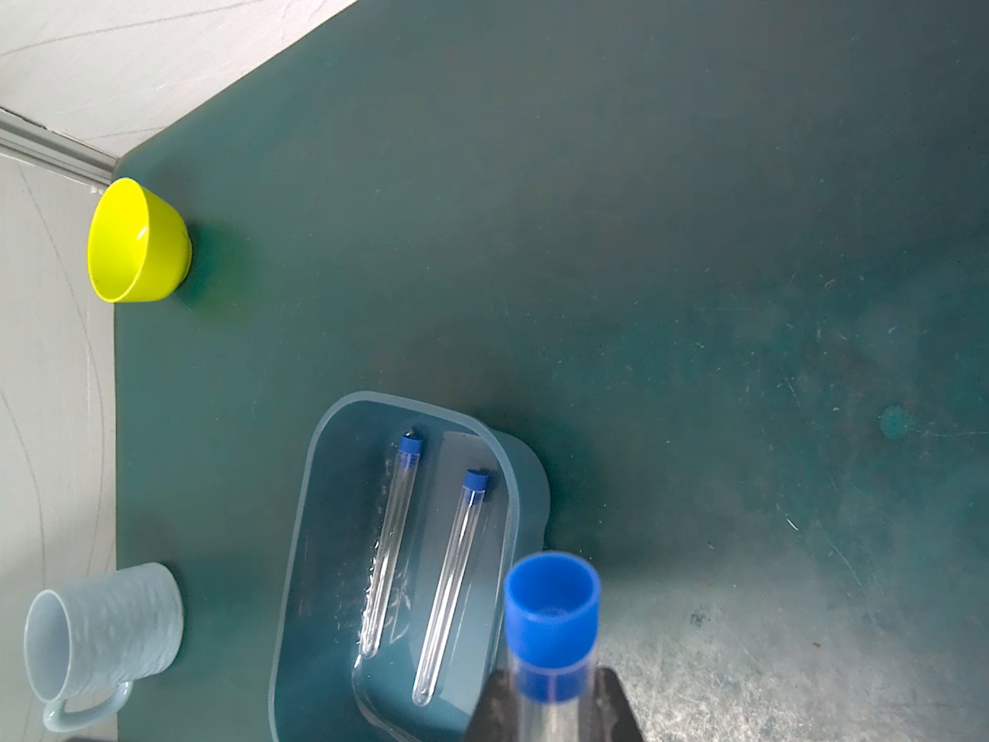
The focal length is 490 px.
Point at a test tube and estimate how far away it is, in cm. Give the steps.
Pixel: (473, 489)
Endpoints: (419, 705), (478, 472)
Size in the image = √((478 - 419)² + (705 - 472)²) = 240 px
Actual size ≈ 16.6 cm
Depth = focal length · actual size / size in the image = 490 · 16.6 / 240 = 33.9 cm
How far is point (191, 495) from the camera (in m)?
0.500
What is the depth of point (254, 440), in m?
0.458
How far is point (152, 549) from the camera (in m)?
0.525
